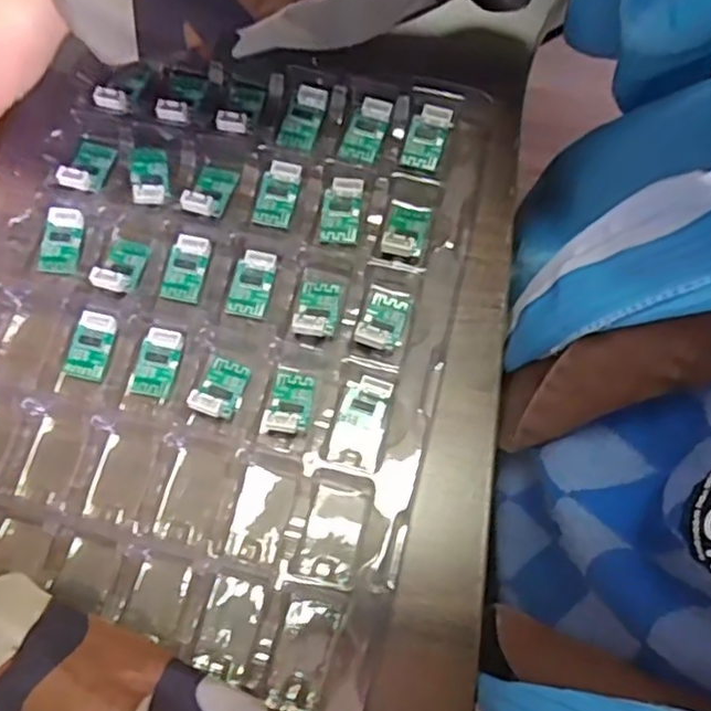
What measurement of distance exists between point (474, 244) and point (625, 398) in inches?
4.91

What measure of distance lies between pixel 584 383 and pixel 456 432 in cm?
6.8

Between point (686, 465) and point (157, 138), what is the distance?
0.258 metres

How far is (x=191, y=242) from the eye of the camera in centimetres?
31.7

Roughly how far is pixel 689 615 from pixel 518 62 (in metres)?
0.282

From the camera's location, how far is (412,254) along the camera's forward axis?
31.8cm

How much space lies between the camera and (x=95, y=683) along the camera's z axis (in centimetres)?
21.0

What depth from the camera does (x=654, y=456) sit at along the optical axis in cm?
24.0

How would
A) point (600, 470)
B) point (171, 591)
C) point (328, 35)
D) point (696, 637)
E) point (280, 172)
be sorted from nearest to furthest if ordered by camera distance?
point (696, 637), point (600, 470), point (171, 591), point (328, 35), point (280, 172)

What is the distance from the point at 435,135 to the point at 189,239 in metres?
0.124

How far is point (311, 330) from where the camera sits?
304mm

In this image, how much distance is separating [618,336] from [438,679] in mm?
145

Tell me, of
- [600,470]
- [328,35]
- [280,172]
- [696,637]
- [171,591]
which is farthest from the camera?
[280,172]

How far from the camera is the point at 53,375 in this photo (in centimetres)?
28.8

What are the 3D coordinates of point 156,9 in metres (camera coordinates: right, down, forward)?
(-0.072, -0.123, 0.262)

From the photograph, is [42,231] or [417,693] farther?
[42,231]

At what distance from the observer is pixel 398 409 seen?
0.297 m

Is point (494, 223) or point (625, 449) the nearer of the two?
point (625, 449)

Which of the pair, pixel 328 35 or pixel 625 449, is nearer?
pixel 625 449

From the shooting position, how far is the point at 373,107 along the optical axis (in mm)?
342

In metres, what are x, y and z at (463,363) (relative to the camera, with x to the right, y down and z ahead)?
(0.045, 0.004, 0.310)

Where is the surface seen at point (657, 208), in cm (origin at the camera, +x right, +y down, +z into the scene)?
(9.1, -4.4, 22.6)

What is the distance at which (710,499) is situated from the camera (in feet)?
0.604
